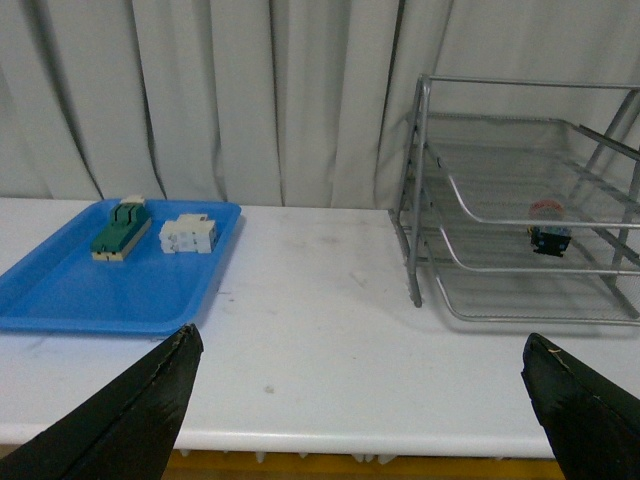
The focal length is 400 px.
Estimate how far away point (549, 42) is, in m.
0.586
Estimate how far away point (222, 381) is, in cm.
40.7
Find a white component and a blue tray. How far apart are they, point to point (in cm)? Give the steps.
White component: at (192, 232), depth ≈ 61.8 cm
Blue tray: at (56, 290), depth ≈ 53.8 cm
Offset in the image plane ≈ 18.0 cm
Depth offset = 61.8 − 53.8 = 8.0 cm
Distance = √(offset in the image plane² + depth offset²) = √(18.0² + 8.0²) = 19.7 cm
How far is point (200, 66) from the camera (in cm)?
61.3
